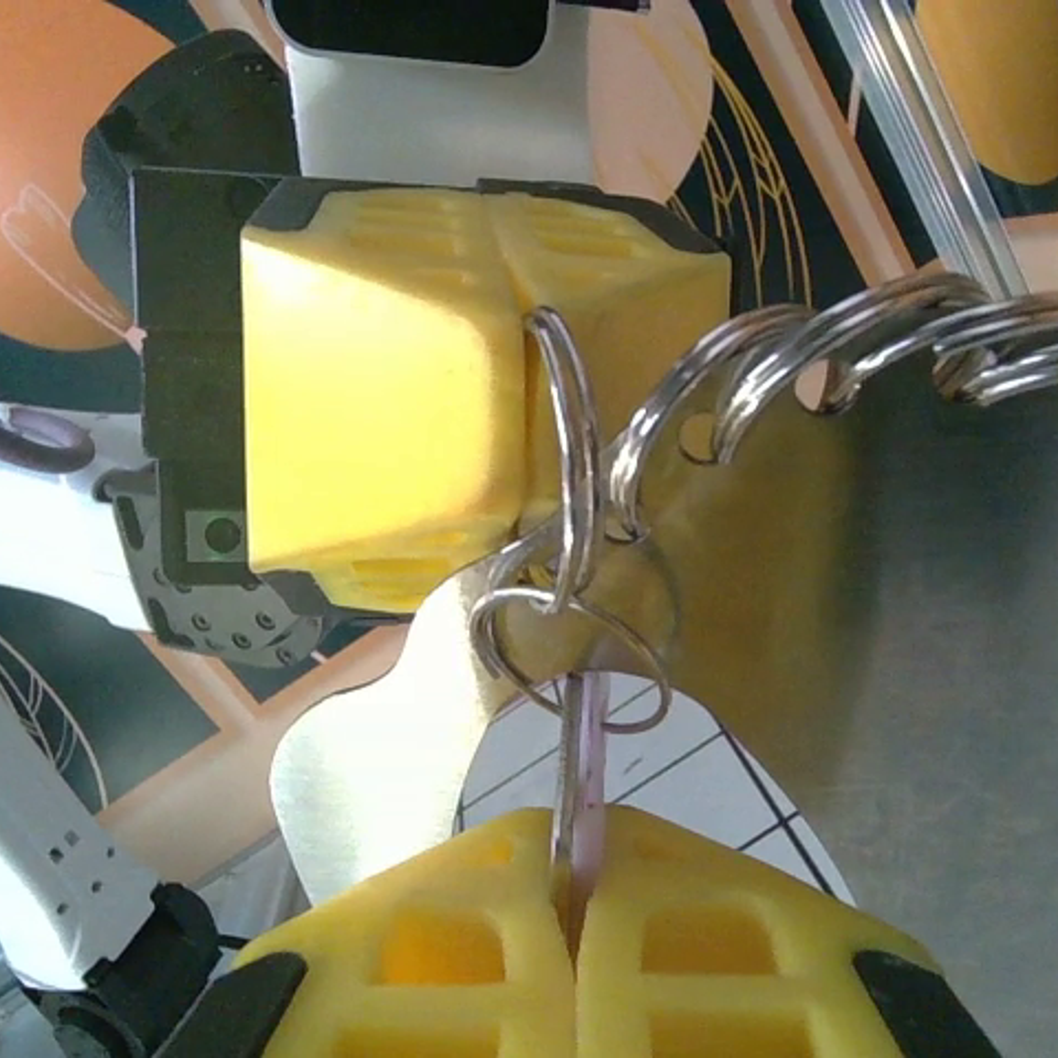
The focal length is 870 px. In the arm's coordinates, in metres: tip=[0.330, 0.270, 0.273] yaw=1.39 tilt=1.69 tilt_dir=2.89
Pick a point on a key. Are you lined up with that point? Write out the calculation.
Key: pixel (587, 772)
Spot straight below the gripper: (576, 859)
Error right in the picture ~ 0.010 m
Error up in the picture ~ -0.010 m, after correcting for the viewing angle (in raw pixels, the point is above the landing spot)
Picture right, in the arm's axes = (cos(yaw), sin(yaw)) = (cos(1.39), sin(1.39)) = (0.180, 0.984)
Picture up, in the arm's axes = (-sin(yaw), cos(yaw)) = (-0.984, 0.180)
Move = error right * picture right + error up * picture up = 0.010 * (0.180, 0.984) + (-0.010) * (-0.984, 0.180) = (0.012, 0.008) m
Target = tip + move = (0.330, 0.270) + (0.012, 0.008) = (0.342, 0.278) m
Length of the move = sqrt(0.012**2 + 0.008**2) = 0.014 m
Lined up (within 0.02 m)? 0.014 < 0.02, so yes
